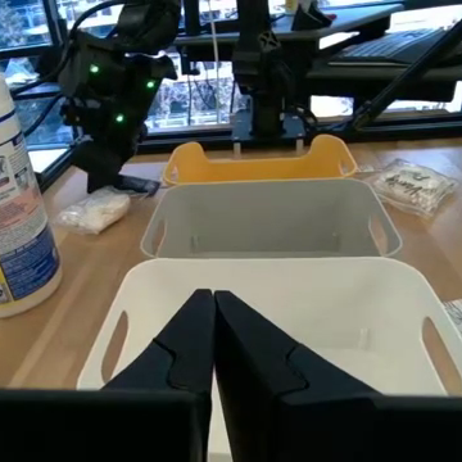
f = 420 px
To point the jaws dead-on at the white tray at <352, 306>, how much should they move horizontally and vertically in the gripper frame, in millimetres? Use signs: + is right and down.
115, 90
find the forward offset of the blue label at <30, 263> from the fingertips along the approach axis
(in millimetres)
264
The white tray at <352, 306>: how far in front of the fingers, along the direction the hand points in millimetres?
159
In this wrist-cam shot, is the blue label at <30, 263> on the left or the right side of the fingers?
left
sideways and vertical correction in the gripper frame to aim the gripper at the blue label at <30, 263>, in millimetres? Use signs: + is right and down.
-146, 104
